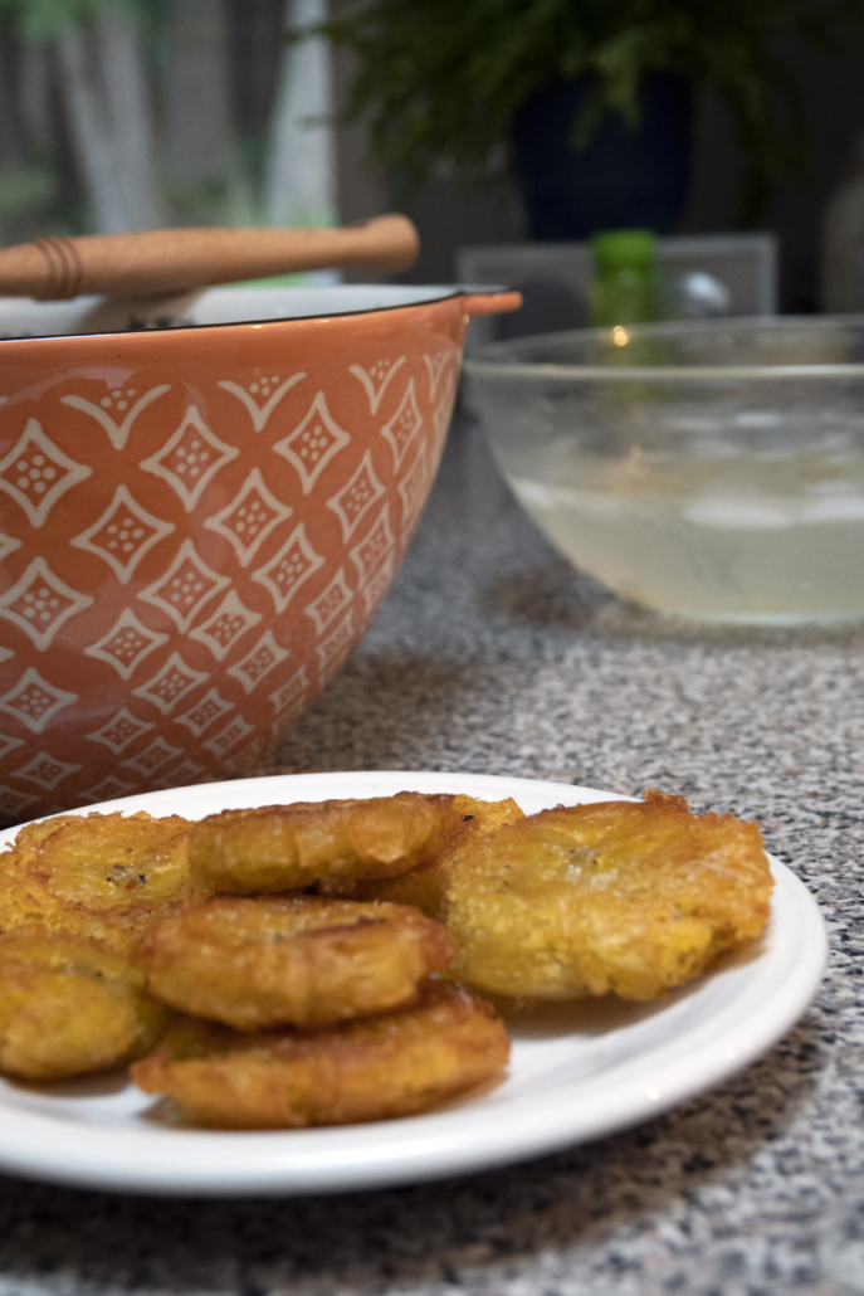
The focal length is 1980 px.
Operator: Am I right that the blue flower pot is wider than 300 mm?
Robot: nope
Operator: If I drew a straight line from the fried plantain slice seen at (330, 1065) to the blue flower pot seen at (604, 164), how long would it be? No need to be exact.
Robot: 1182 mm
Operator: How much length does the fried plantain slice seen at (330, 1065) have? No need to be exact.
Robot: 73 mm
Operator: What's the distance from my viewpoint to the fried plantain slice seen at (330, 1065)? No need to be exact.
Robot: 389 mm
